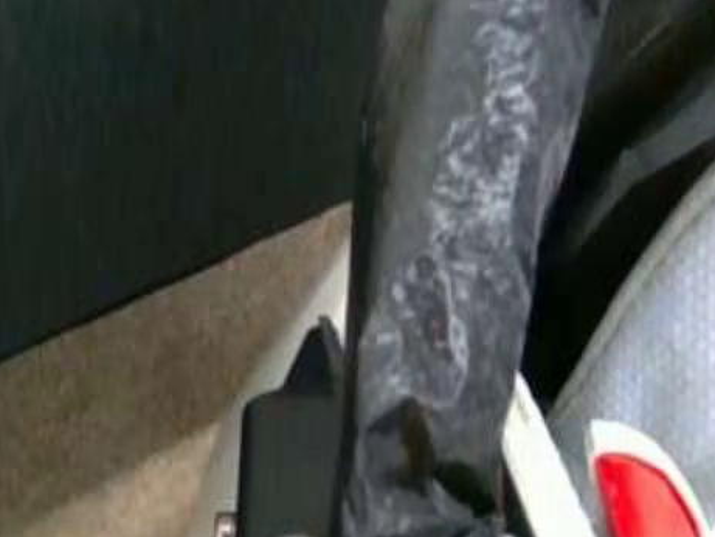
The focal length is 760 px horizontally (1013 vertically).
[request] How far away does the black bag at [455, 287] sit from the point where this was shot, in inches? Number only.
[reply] 3.6
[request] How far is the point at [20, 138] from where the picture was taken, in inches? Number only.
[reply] 8.1
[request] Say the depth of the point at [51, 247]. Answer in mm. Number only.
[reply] 239
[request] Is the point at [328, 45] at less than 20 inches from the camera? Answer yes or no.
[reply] Yes.
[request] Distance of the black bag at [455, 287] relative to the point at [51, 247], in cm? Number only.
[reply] 18.4
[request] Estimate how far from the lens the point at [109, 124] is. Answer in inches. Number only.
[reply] 8.8
